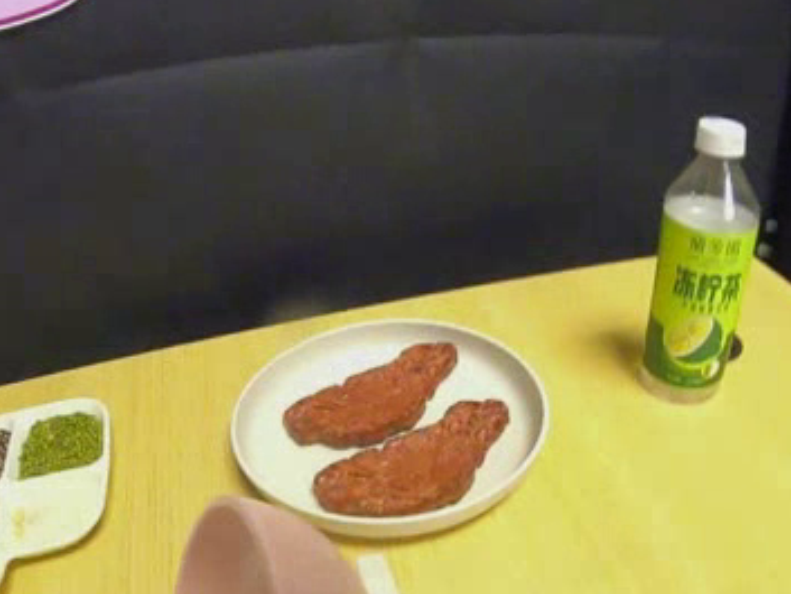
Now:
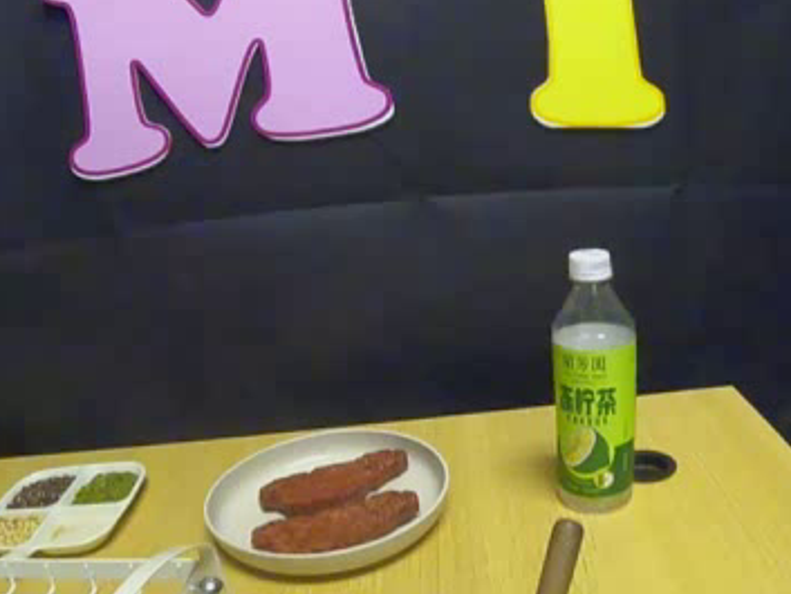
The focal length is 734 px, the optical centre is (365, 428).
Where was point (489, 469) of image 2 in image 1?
[551, 355]
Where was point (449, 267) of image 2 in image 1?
[432, 123]
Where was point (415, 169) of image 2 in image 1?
[398, 9]
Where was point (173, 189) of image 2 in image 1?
[88, 37]
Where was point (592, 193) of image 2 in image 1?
[587, 41]
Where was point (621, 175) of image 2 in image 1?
[615, 25]
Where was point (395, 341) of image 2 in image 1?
[369, 212]
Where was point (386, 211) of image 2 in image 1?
[362, 57]
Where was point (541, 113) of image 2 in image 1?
out of view
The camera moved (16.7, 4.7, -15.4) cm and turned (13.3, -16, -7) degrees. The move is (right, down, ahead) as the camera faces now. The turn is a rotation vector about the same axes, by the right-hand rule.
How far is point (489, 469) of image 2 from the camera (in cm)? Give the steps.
In image 1: (551, 355)
Lens distortion: too large to triangulate
Depth by eye ~ 60.8 cm
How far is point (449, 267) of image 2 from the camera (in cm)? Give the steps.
In image 1: (432, 123)
Lens distortion: too large to triangulate
Depth by eye ~ 75.3 cm
